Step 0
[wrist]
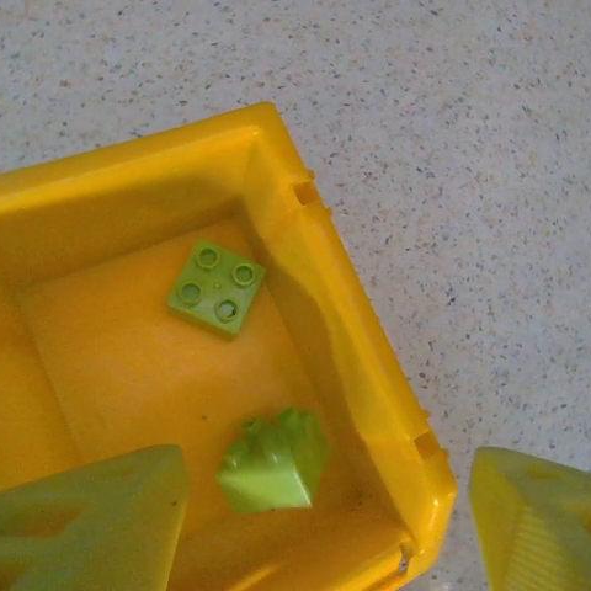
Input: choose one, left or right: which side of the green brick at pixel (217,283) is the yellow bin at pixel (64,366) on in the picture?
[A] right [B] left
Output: B
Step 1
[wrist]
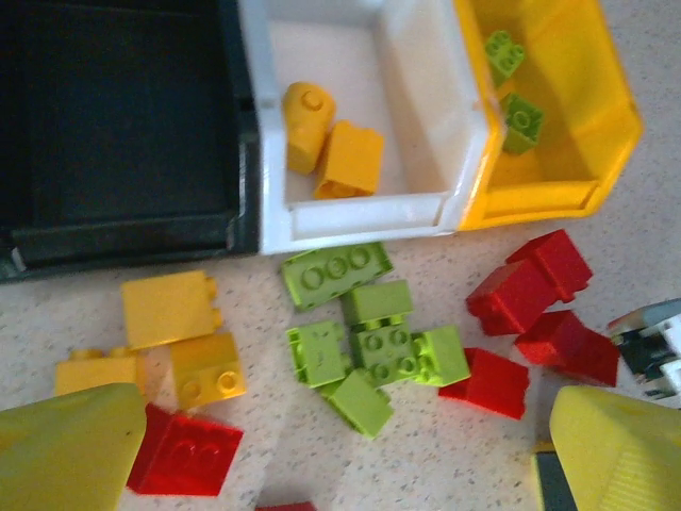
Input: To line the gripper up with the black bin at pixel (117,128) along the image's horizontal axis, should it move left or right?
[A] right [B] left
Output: B
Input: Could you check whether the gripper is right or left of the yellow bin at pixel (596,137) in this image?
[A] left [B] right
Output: A
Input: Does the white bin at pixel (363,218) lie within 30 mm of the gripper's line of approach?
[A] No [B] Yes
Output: B
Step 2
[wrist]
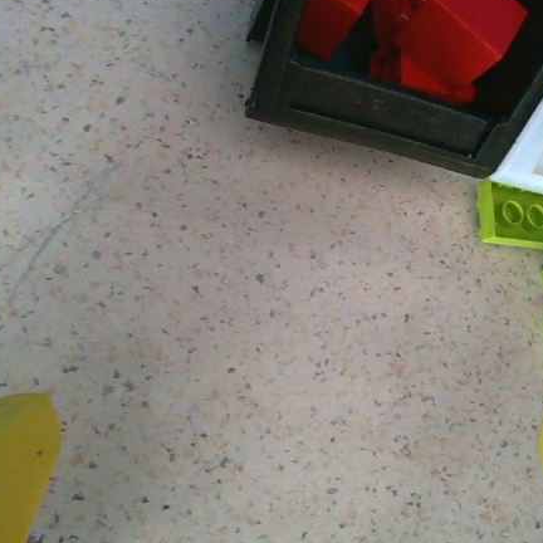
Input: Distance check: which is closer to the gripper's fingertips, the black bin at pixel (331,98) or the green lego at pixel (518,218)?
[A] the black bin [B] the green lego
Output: A
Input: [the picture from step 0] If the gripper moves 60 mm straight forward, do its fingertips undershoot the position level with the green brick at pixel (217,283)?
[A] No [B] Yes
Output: B
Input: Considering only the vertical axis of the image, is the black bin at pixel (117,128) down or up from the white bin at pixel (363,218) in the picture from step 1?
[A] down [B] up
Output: B
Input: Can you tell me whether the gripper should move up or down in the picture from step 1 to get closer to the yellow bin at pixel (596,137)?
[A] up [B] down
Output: A
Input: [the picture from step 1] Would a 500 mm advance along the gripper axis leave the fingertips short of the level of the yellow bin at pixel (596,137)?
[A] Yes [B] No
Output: B
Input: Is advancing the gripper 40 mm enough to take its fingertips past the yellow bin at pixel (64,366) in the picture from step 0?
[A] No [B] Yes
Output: A
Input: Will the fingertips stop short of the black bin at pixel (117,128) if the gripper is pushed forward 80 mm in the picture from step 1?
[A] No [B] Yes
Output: B
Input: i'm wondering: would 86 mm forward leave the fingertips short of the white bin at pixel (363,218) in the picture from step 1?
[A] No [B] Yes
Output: B
